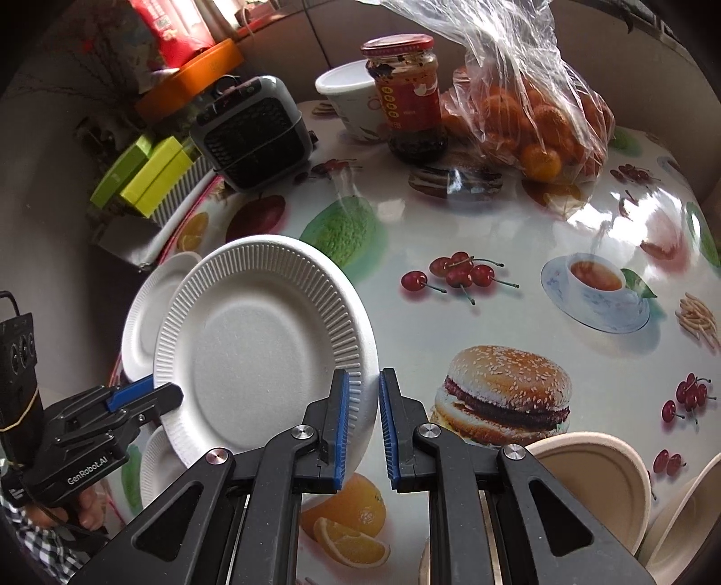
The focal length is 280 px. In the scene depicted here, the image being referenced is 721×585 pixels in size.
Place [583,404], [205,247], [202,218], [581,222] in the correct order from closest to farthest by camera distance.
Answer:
[583,404], [581,222], [205,247], [202,218]

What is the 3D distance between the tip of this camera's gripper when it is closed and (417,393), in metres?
0.06

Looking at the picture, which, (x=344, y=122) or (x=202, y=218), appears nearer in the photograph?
(x=344, y=122)

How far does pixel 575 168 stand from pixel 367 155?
22.6cm

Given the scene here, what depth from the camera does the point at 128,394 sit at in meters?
0.15

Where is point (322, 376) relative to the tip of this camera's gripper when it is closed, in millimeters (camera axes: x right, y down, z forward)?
(-21, 1, 14)

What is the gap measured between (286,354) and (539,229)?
214 millimetres

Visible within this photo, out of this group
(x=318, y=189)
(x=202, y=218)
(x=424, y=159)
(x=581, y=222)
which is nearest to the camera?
(x=581, y=222)

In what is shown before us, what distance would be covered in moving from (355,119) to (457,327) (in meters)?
0.26

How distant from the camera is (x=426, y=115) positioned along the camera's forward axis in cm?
20.7

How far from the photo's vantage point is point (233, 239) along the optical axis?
0.29 metres

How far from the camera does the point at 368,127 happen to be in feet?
0.90

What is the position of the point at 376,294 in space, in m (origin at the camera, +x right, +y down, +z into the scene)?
(0.012, -0.009, 0.207)

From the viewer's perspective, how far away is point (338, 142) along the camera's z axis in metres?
0.32

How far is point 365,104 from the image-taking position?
24.2 cm

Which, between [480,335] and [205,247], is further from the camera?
[205,247]

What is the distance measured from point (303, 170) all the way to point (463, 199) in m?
0.20

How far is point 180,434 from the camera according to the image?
147 mm

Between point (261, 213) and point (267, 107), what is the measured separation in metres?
0.12

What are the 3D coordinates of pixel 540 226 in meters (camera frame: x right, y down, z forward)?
(0.150, -0.066, 0.190)

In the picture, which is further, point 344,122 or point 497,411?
point 344,122

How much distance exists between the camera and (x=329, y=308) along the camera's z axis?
14.3 cm

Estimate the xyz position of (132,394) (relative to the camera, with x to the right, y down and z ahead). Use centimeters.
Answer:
(-17.5, 6.9, 15.1)

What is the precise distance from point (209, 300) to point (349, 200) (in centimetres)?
16.1

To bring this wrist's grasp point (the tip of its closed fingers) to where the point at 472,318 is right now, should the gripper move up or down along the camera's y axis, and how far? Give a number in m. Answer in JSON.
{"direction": "up", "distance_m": 0.028}

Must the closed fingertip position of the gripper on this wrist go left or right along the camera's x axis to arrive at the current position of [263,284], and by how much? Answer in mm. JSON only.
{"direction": "left", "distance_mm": 61}

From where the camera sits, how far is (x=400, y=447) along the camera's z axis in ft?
0.24
